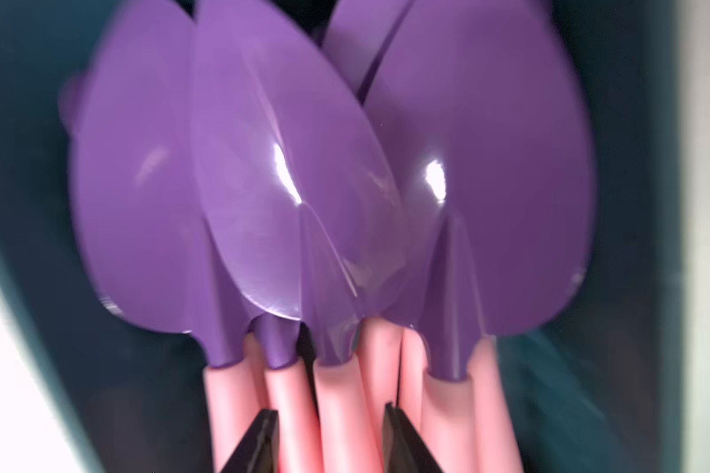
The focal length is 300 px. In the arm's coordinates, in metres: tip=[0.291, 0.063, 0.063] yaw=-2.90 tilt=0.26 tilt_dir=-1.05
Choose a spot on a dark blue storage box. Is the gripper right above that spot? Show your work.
Dark blue storage box: at (17, 175)
Spot straight below the gripper: (329, 417)
Gap right in the picture: about -0.086 m
Gap up in the picture: about 0.072 m
Picture right, in the arm's axes = (cos(yaw), sin(yaw)) = (cos(-2.90), sin(-2.90)) = (-0.971, -0.239)
Picture up, in the arm's axes = (-sin(yaw), cos(yaw)) = (0.239, -0.971)
Move = gap right * picture right + gap up * picture up = -0.086 * (-0.971, -0.239) + 0.072 * (0.239, -0.971) = (0.101, -0.049) m
New position = tip + move = (0.291, 0.063) + (0.101, -0.049) = (0.392, 0.014) m
Length of the move = sqrt(0.101^2 + (-0.049)^2) = 0.112 m
Lined up (within 0.02 m)? 0.112 >= 0.02, so no
